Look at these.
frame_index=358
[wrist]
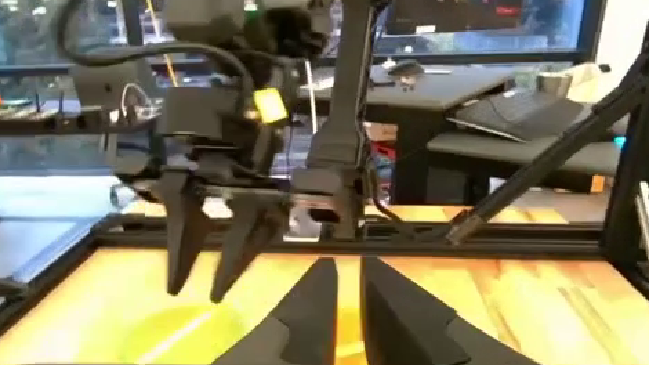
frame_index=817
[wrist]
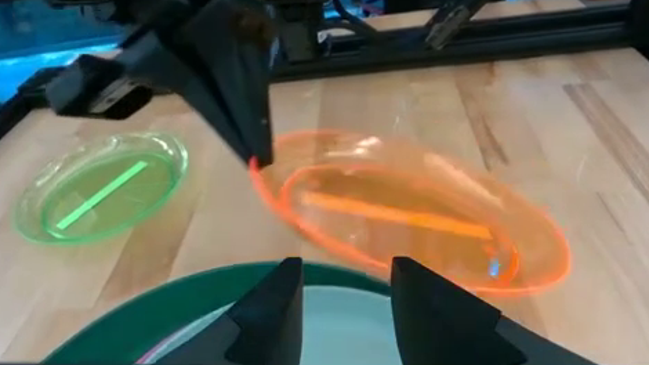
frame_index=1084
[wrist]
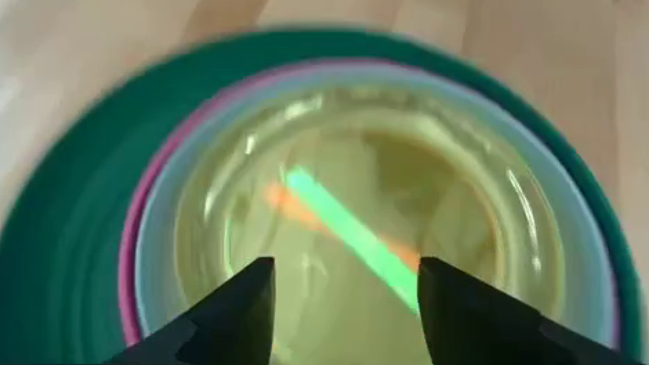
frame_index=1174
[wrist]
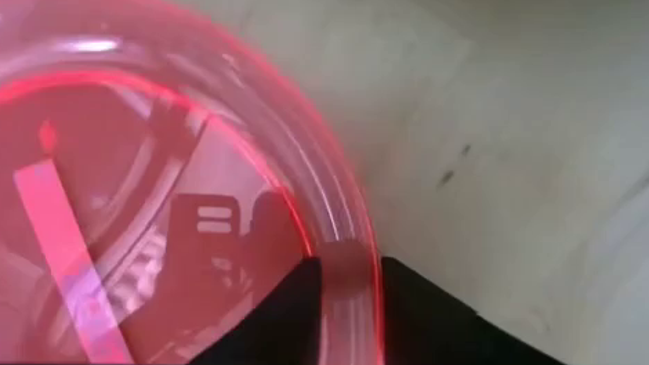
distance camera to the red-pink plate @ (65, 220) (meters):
0.12
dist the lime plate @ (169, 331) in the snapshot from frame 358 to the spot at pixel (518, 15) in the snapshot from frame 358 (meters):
1.14
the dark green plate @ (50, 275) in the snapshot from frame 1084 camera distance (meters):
0.18
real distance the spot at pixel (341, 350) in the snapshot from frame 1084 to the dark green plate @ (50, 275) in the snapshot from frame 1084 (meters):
0.13
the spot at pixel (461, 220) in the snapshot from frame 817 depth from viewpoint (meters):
0.32
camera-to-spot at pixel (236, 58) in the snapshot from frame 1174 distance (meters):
0.11
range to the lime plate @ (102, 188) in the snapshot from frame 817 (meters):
0.41
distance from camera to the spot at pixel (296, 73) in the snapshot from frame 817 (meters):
0.52
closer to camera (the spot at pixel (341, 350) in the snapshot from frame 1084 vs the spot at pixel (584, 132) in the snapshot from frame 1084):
spot at pixel (341, 350) in the snapshot from frame 1084
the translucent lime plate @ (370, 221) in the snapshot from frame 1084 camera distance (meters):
0.22
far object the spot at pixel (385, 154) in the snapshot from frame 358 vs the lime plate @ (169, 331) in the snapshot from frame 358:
spot at pixel (385, 154) in the snapshot from frame 358
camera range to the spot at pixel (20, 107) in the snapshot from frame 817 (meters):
0.56
